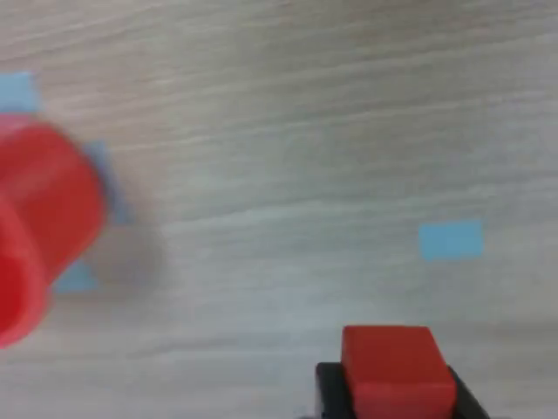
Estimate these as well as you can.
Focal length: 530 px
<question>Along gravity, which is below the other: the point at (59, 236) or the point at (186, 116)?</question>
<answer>The point at (186, 116).</answer>
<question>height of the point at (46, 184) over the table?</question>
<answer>1.5 in.</answer>
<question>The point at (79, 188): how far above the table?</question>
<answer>0.7 in.</answer>
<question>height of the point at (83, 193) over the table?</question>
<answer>0.7 in.</answer>
